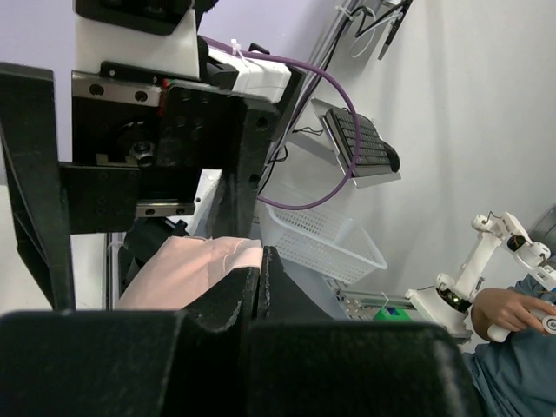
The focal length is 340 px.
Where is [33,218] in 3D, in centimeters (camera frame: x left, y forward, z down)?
(10.2, 14.1, 0.3)

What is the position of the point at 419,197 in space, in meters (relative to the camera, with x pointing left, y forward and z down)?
(-0.534, 1.272, -0.049)

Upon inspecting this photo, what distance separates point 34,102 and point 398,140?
1061 millimetres

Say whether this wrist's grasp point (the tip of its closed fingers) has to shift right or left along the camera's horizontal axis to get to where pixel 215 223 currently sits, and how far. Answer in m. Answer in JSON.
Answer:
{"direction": "left", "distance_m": 0.031}

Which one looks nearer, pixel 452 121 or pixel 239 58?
pixel 239 58

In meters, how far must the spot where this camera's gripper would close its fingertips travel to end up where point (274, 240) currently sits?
0.655

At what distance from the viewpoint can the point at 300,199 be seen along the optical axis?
103.4 cm

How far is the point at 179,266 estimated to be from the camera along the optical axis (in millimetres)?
151

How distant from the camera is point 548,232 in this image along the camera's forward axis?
1.495 m

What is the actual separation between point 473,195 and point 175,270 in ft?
4.867

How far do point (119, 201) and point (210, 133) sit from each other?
67mm

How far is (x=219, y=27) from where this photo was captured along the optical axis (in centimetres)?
63.1

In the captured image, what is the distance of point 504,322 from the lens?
0.767 m

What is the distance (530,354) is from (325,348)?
1026 millimetres

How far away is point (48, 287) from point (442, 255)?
167.7 cm

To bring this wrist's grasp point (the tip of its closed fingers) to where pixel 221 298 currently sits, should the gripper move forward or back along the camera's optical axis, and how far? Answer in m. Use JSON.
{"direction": "back", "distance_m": 0.062}

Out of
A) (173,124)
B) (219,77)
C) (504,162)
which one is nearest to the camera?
(173,124)

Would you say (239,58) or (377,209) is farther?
(377,209)

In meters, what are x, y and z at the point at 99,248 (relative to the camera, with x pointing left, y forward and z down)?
(0.310, 0.591, 0.065)

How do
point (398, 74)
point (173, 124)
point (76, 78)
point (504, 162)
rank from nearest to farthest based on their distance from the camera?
point (76, 78), point (173, 124), point (398, 74), point (504, 162)

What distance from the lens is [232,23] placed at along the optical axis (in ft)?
2.084

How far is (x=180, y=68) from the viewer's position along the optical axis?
0.576 ft

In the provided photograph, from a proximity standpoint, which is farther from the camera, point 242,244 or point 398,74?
point 398,74

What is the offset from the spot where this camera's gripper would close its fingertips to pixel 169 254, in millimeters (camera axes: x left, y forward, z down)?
(45, 13, 3)

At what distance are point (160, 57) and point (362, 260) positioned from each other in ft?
2.477

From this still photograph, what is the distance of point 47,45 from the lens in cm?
55.5

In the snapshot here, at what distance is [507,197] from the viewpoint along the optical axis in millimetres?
1453
